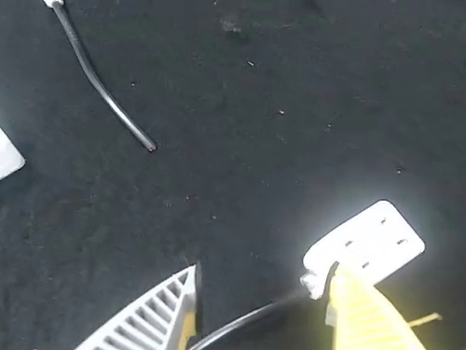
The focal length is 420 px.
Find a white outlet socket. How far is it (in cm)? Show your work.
Location: (365, 245)
Edges: (338, 225), (376, 283)
Apparent size = √((376 − 338)² + (283 − 225)²) = 69 px
True size ≈ 3.0 cm
Distance = focal length × true size / apparent size = 420 × 3.0 / 69 = 18.3 cm
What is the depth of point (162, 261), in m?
0.20
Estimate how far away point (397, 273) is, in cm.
20.6
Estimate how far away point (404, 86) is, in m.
0.26
